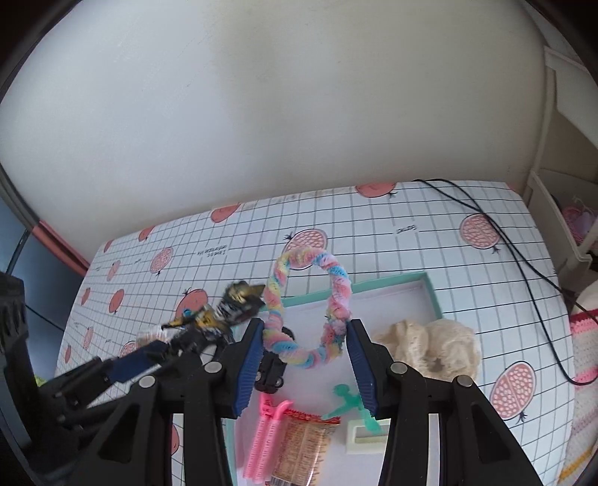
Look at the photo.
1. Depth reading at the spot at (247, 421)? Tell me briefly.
The camera is 8.3 inches from the spot at (247, 421).
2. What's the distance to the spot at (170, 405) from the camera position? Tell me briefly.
Estimated at 2.4 inches.
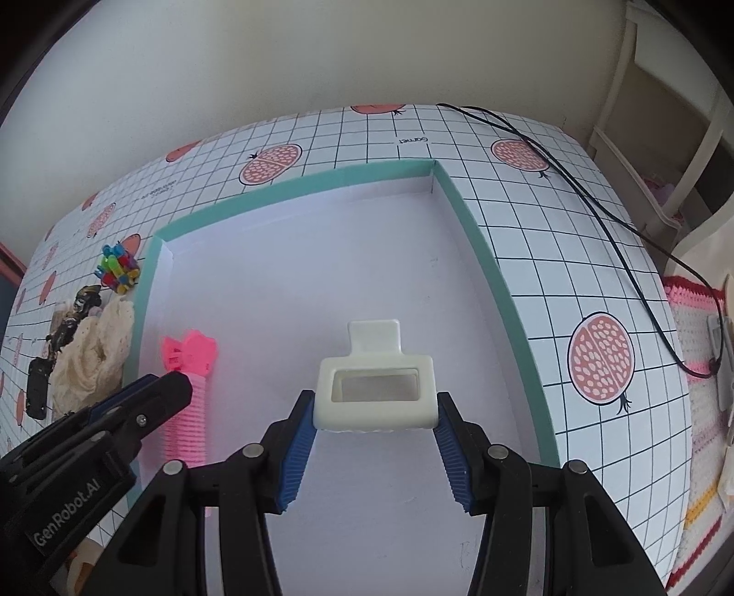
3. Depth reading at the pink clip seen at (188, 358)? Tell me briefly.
The camera is 5.1 inches from the pink clip seen at (188, 358).
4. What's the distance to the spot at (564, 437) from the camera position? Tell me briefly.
Estimated at 4.9 inches.
